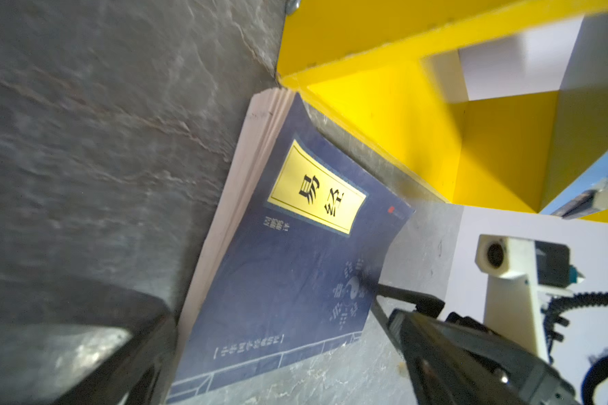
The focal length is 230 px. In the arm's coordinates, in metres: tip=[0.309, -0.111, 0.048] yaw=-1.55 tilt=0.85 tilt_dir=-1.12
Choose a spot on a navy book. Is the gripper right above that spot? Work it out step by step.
Navy book: at (284, 305)
Going straight down, the gripper lands at: (242, 304)
Error right in the picture ≈ 0.030 m
Error up in the picture ≈ -0.015 m
Picture right, in the arm's axes = (cos(yaw), sin(yaw)) = (cos(-1.55), sin(-1.55)) = (0.021, -1.000)
Picture up, in the arm's axes = (-sin(yaw), cos(yaw)) = (1.000, 0.021)
Move = error right × picture right + error up × picture up = 0.030 × (0.021, -1.000) + (-0.015) × (1.000, 0.021) = (-0.014, -0.030) m
New position = tip + move = (0.309, -0.111) + (-0.014, -0.030) = (0.295, -0.141) m
Length of the move = √((-0.014)² + (-0.030)²) = 0.033 m
Lined up (within 0.02 m)? 0.033 ≥ 0.02, so no
